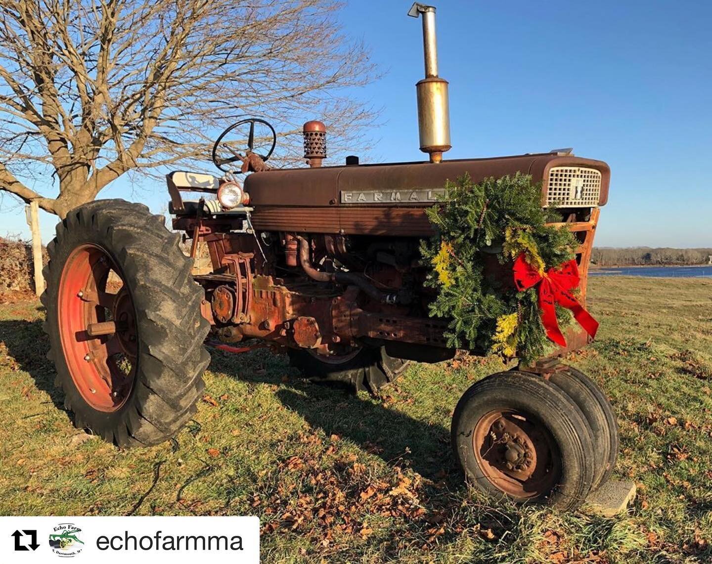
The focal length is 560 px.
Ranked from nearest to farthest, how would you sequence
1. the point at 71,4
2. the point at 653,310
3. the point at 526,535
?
the point at 526,535
the point at 71,4
the point at 653,310

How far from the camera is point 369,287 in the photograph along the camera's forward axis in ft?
11.8

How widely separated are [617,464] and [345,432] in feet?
5.78

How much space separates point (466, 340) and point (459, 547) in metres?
1.01

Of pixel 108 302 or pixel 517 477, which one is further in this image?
pixel 108 302

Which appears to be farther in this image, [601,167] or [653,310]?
[653,310]

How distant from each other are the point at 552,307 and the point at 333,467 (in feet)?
5.29

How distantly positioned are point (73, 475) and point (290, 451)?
1273 mm

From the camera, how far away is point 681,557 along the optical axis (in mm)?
2443

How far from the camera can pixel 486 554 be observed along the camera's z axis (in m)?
2.40

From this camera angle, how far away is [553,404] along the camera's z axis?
2.71 m

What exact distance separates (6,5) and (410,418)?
8.21 m

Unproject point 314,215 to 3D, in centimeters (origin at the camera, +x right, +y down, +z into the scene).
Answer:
(-29, -46, 388)

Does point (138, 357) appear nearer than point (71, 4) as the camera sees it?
Yes

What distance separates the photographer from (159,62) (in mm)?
8852

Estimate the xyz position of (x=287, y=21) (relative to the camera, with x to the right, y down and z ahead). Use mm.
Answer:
(-1191, -4501, 9641)

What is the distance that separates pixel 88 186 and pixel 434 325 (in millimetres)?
8780

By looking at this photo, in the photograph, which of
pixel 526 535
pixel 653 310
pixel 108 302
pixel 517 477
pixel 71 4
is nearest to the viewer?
pixel 526 535

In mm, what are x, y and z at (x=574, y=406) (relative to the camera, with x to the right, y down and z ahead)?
(1074, 611, 2746)

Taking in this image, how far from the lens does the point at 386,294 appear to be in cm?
355

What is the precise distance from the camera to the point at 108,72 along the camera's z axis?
28.9ft

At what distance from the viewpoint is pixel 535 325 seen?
2.71 metres

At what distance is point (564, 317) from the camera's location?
2738 mm
